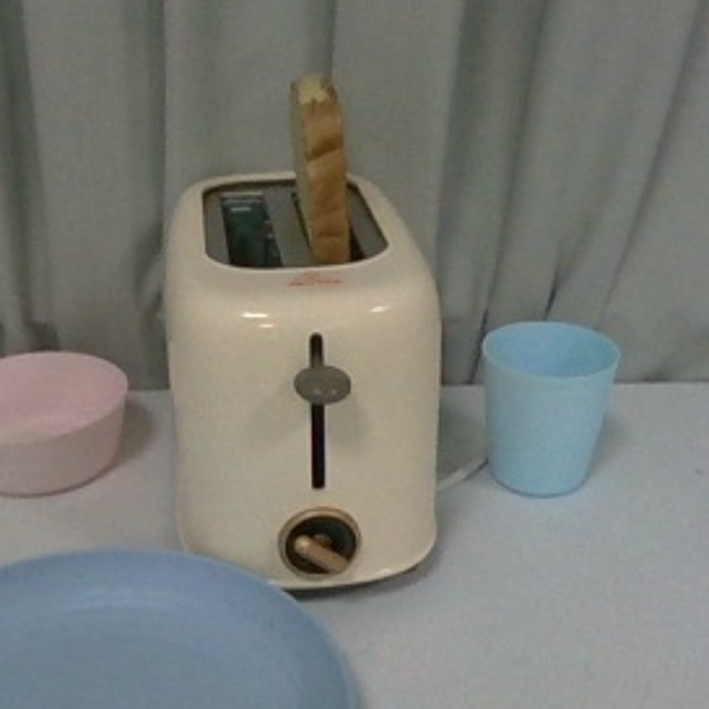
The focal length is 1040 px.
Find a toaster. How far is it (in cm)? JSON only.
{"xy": [302, 364], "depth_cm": 45.4}
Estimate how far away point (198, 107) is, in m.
0.601
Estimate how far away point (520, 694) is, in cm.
46.5
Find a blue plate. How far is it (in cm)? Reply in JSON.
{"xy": [159, 707], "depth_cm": 45.7}
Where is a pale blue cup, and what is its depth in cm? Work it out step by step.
Position in the image: (533, 424)
Endpoints: (551, 323), (551, 494)
Size in the image = 494 - 323 = 171 px
True size ~ 10.2 cm
Depth = focal length * true size / size in the image = 1040 * 10.2 / 171 = 62.0 cm
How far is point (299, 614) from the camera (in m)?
0.477
